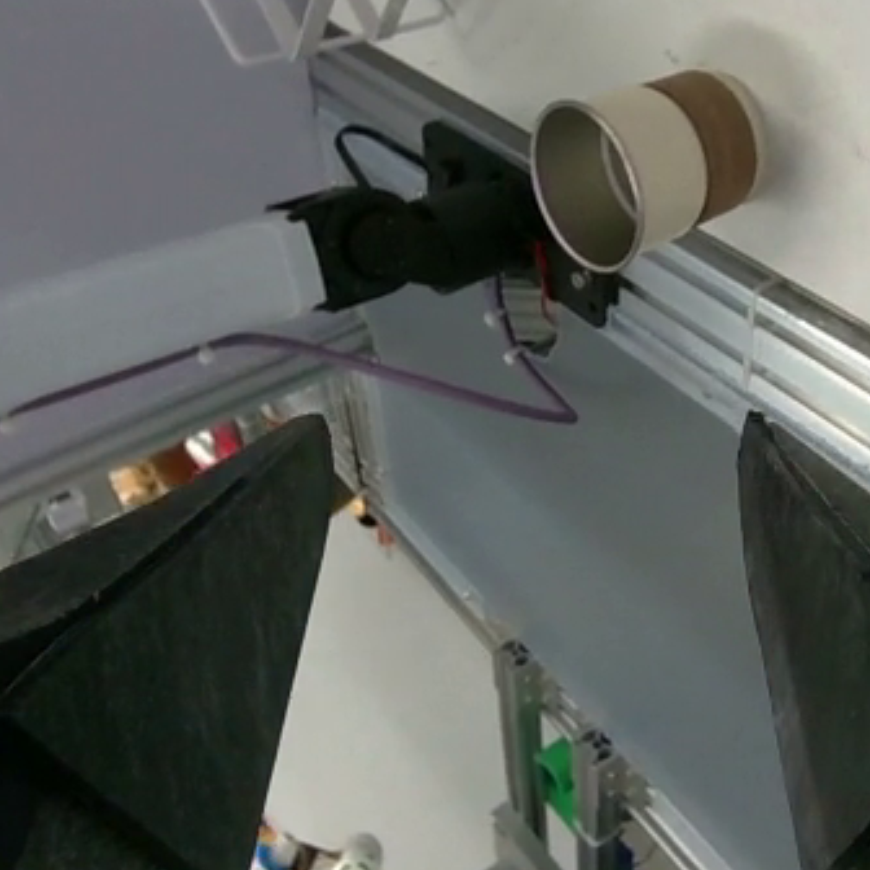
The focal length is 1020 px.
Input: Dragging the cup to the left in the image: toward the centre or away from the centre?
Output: toward the centre
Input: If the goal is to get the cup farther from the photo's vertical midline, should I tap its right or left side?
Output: left
